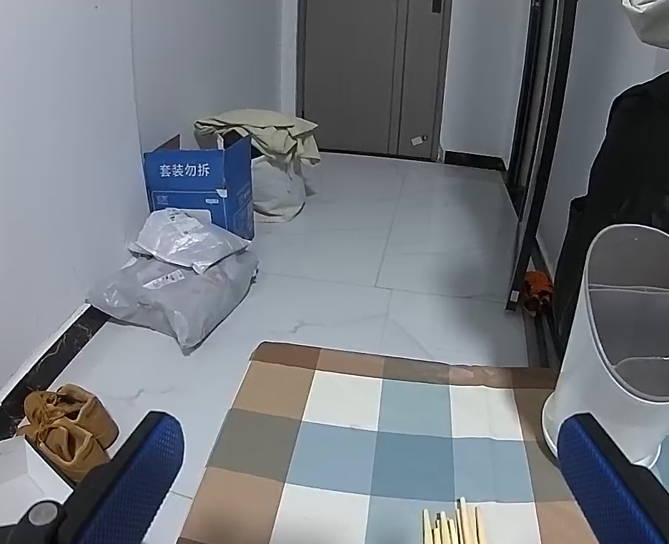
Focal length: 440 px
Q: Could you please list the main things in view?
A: Door, blue box, plastic packages, khaki fabric, shoes, checkered cover, thin sticks, white container, dark fabric.
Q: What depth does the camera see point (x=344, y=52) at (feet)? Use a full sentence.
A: From the viewpoint of this photo, point (x=344, y=52) is 7.0ft away.
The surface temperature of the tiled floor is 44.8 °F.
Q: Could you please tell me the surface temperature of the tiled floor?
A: The surface temperature of the tiled floor is 44.8 °F.
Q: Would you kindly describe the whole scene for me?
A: This is an indoor view across a checkered surface toward a pale tiled floor and a closed grey door. A blue cardboard box and some plastic packages sit along the left wall, with a pair of brown shoes nearer the camera. A white divided container stands on the right, with dark fabric behind it.
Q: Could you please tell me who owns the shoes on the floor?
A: I'm sorry, but I can't tell from the photo who owns the shoes.
